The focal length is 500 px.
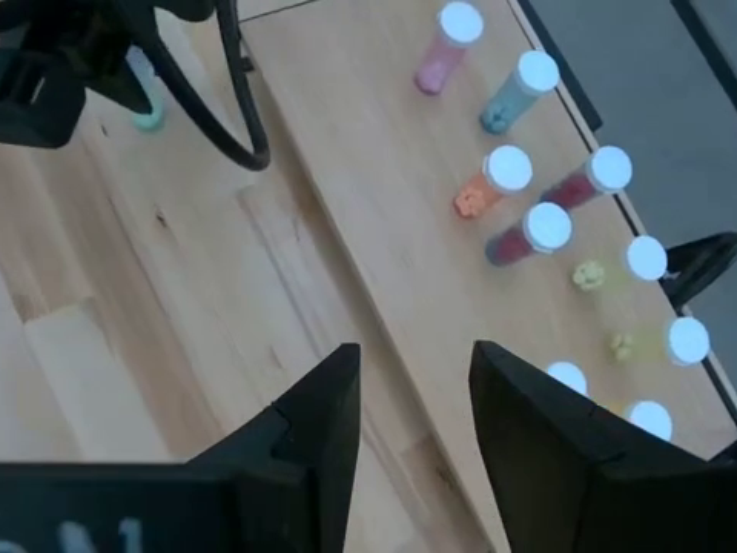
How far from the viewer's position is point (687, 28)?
159.9 cm

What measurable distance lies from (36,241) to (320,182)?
7.42 inches

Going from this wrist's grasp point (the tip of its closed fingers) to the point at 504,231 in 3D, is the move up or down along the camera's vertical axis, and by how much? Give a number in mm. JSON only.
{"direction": "up", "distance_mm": 48}

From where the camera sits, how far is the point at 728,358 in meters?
1.401

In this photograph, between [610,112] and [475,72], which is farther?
[610,112]

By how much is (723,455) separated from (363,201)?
312 mm

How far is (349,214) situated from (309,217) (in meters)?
0.051

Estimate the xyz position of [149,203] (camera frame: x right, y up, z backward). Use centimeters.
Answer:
(-15.0, 5.0, -34.1)

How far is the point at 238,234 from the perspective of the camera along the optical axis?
0.349 metres

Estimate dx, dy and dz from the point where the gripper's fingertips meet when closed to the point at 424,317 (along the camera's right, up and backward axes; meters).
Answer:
(0.025, -0.007, -0.207)

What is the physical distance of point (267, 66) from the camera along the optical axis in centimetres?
32.7

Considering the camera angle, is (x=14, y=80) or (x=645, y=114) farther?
(x=645, y=114)

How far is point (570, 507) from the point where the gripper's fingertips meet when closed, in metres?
0.050

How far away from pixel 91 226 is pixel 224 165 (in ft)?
0.320

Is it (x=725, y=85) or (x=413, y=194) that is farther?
(x=725, y=85)

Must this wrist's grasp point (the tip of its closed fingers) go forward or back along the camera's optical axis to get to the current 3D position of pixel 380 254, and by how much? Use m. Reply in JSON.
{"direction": "forward", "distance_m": 0.210}

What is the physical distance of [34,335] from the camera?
0.311 meters

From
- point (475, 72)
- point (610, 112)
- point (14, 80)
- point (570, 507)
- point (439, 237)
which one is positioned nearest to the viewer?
point (570, 507)

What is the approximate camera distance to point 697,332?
28.1 centimetres

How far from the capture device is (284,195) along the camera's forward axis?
0.360m

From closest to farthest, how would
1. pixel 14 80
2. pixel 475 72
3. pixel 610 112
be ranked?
1. pixel 14 80
2. pixel 475 72
3. pixel 610 112

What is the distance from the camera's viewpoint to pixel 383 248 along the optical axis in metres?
0.320

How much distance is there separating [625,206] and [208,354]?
0.339 m

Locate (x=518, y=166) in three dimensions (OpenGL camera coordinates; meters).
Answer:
(0.084, 0.061, -0.278)

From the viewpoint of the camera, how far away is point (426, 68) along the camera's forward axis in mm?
328

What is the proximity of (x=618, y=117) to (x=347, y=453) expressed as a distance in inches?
65.51

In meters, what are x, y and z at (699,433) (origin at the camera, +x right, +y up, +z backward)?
(0.227, -0.108, -0.337)
